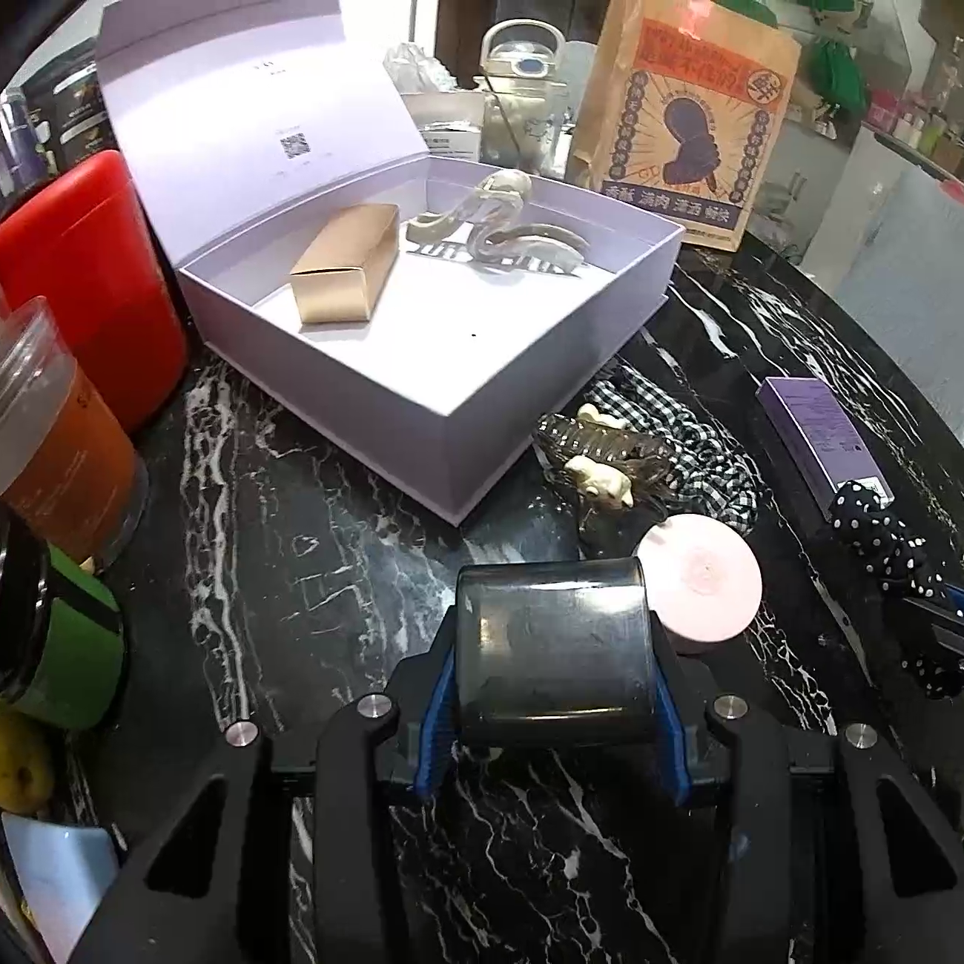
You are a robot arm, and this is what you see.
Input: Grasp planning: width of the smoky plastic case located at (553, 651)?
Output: 0.042 metres
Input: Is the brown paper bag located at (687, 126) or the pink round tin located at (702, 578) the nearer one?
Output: The pink round tin
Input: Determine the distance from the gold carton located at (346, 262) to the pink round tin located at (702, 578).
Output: 0.230 metres
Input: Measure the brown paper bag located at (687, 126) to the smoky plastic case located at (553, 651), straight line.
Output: 0.379 metres
